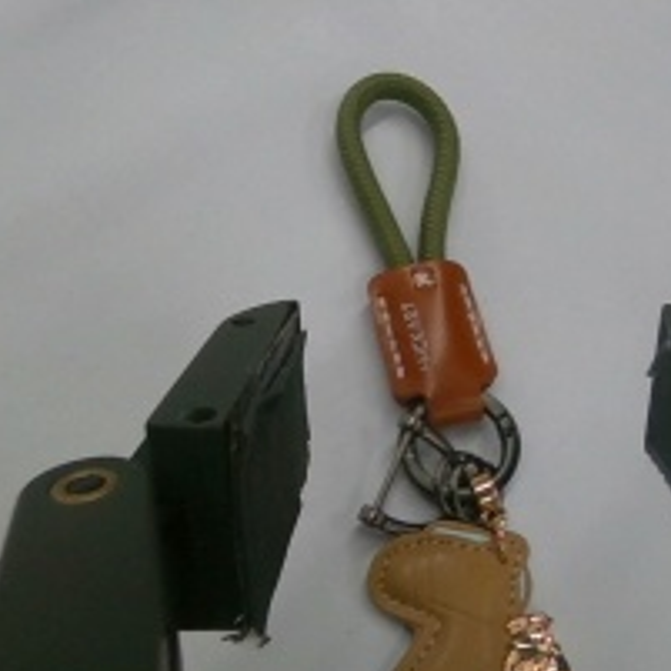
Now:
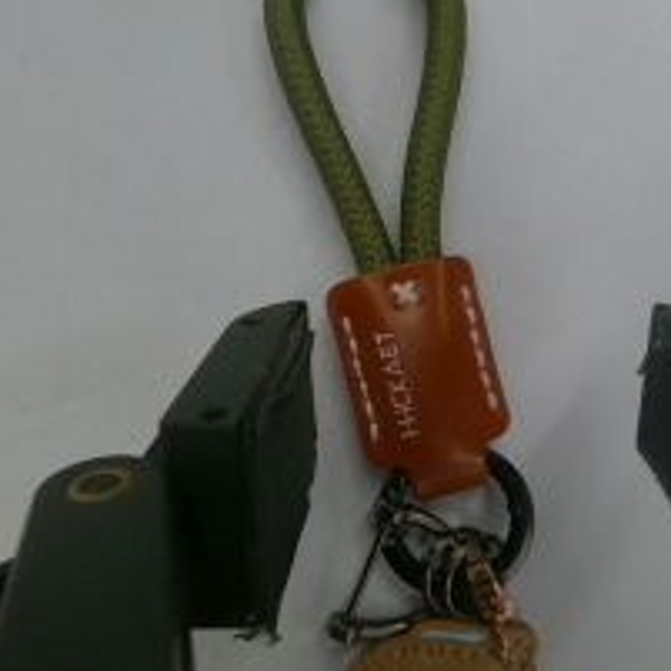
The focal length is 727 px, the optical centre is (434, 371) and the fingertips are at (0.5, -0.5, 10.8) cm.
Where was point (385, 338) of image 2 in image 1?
[409, 307]
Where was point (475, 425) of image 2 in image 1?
[473, 373]
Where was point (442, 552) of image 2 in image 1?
[450, 466]
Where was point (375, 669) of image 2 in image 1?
[395, 556]
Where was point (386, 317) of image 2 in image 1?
[410, 294]
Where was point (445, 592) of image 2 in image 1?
[454, 499]
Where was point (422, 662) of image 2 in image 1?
[434, 551]
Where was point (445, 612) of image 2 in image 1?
[454, 515]
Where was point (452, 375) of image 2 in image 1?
[456, 334]
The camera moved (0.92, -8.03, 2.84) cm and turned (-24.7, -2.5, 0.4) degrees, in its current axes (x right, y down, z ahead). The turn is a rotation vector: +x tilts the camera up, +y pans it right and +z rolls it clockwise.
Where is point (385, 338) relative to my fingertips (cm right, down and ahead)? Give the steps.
Match in image 1: (409, 307)
Lens distortion: small
Corrected for the turn = (409, 307) rotated by (24.7, 2.5, -0.4) degrees = (438, -44)
Disparity in y = -44 - 338 = -382 px
Pixels from centre = -44 - 371 = -415 px
Depth = (focal length · move down - pixels from centre · move ahead) / disparity = (727 · (-8.03) - (-415) · 2.84) / (-382) = (-5837.81 - (-1178.6)) / (-382) = -4659.21 / (-382) = 12.2 cm
Right of the camera = (x - centre x) · depth / focal length = (385 - 434) · 12.2 / 727 = -0.8 cm
Down from the camera = (y - centre y) · depth / focal length = (338 - 371) · 12.2 / 727 = -0.6 cm
Offset = (right, down, depth) - fingertips = (-0.8, -0.6, 12.2) - (0.5, -0.5, 10.8) = (-1.3, -0.1, 1.4) cm
Between the fingers? maybe
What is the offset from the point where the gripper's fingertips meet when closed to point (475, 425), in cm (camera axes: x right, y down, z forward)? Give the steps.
Match in image 1: (473, 373)
Lens distortion: small
Corrected for the turn = (473, 373) rotated by (24.7, 2.5, -0.4) degrees = (510, 38)
Disparity in y = 38 - 425 = -387 px
Pixels from centre = 38 - 371 = -333 px
Depth = (focal length · move down - pixels from centre · move ahead) / disparity = (727 · (-8.03) - (-333) · 2.84) / (-387) = (-5837.81 - (-945.72)) / (-387) = -4892.09 / (-387) = 12.6 cm
Right of the camera = (x - centre x) · depth / focal length = (475 - 434) · 12.6 / 727 = 0.7 cm
Down from the camera = (y - centre y) · depth / focal length = (425 - 371) · 12.6 / 727 = 0.9 cm
Offset = (right, down, depth) - fingertips = (0.7, 0.9, 12.6) - (0.5, -0.5, 10.8) = (0.2, 1.4, 1.8) cm
Between the fingers? no
